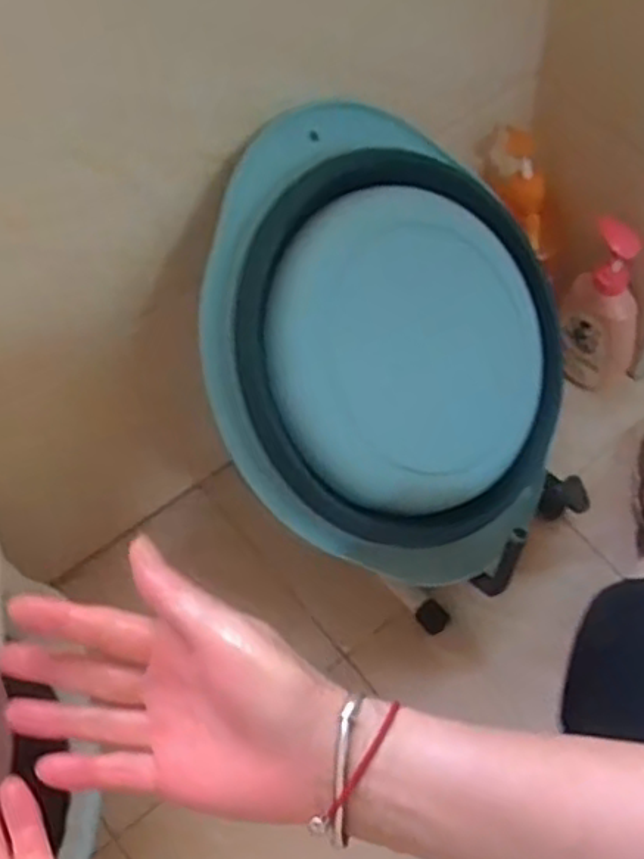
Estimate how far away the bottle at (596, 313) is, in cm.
95.3
